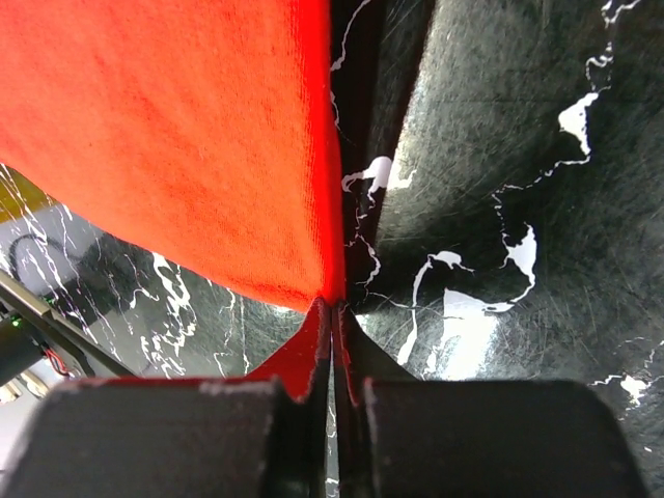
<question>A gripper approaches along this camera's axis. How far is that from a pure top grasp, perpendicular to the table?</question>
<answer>48°</answer>
